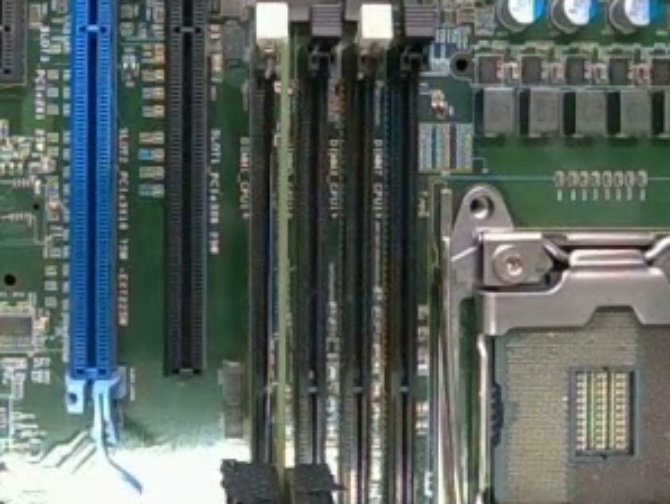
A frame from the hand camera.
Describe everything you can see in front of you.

I see a green circuit board with a long blue slot and a black slot on the left, and a row of tall memory slots with black and white latches in the middle. On the right is a processor socket with a metal frame, below a row of grey square components and some round capacitors. Dark gripper tips show at the bottom edge, near a bright glare on the board.

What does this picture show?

It shows a close view from above of a computer motherboard with expansion slots, memory slots and a processor socket.

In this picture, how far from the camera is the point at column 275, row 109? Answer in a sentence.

The camera is separated from the point at column 275, row 109 by 7.9 in.

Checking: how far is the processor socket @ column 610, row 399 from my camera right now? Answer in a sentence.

In this image, the depth of the processor socket @ column 610, row 399 is roughly 8.5 in.

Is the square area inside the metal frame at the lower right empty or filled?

It looks empty, with its grid of tiny contacts exposed.

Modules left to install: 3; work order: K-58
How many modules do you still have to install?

I still have 3 modules to install.

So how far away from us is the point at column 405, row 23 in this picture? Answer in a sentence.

Relative to the camera, the point at column 405, row 23 sits at a depth of 7.3 in.

